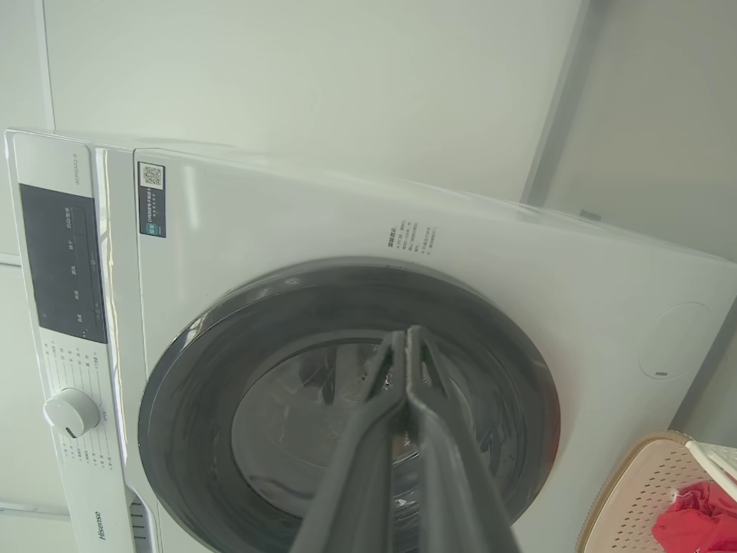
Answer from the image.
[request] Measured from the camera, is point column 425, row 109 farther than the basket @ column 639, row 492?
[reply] Yes
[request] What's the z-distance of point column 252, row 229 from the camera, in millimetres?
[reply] Estimated at 356 millimetres.
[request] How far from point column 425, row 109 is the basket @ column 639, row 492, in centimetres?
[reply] Estimated: 80.8 centimetres.
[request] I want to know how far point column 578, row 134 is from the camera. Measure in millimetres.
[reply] Close to 838 millimetres.
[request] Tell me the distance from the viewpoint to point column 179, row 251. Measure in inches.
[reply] 14.1 inches, roughly.
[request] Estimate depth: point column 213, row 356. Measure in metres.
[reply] Close to 0.387 metres.
